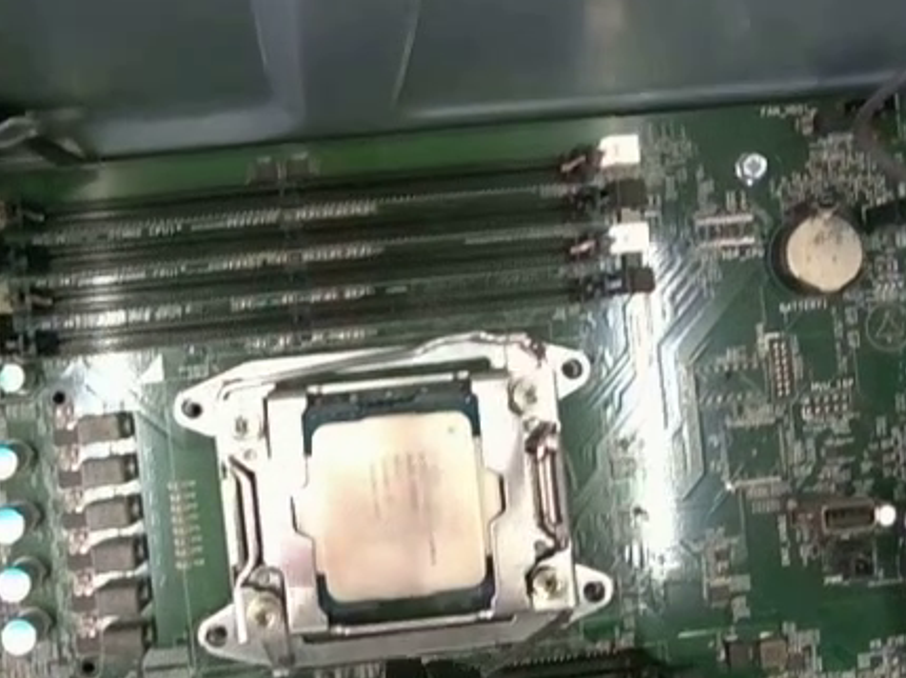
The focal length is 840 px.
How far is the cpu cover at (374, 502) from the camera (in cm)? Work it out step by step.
Real size ~ 8.2 cm
Opposite edges: (225, 520), (564, 481)
Size in pixels = sqrt((564 - 225)**2 + (520 - 481)**2) = 341 px
Distance from the camera = focal length * real size / size in pixels = 840 * 8.2 / 341 = 20.2 cm
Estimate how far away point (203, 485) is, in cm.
20.4
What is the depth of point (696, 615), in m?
0.211
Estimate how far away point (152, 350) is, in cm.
20.4
